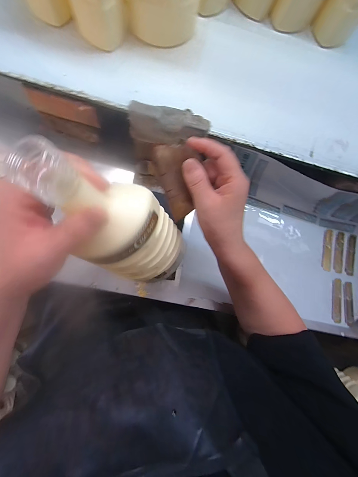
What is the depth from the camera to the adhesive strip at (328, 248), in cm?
46.5
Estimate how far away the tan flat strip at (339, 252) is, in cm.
46.7
